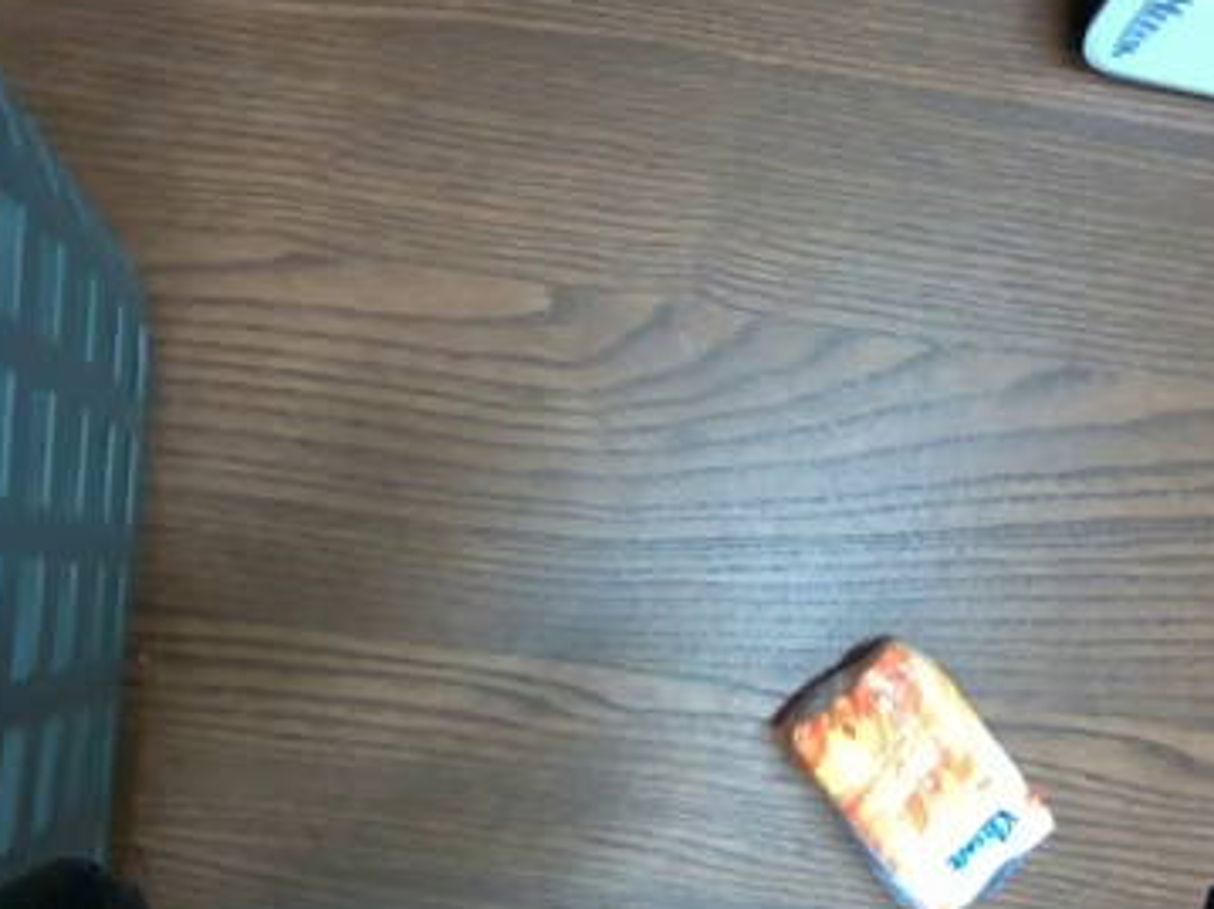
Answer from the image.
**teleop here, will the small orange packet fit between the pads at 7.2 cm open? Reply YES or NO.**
YES.

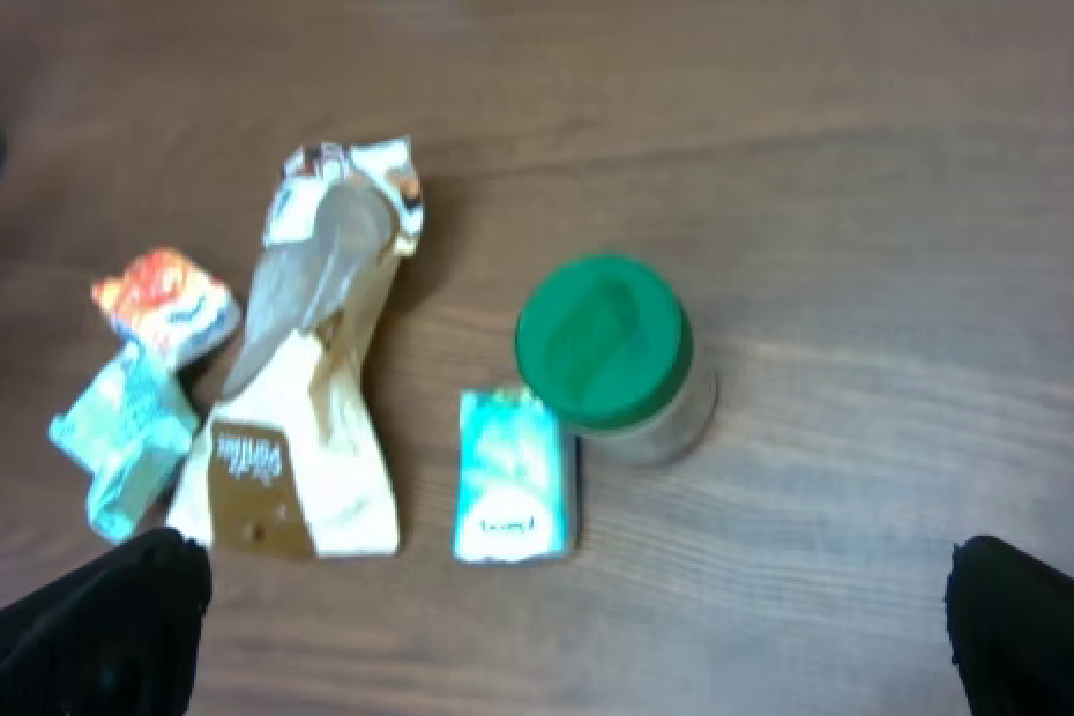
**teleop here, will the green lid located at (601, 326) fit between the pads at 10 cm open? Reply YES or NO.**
YES.

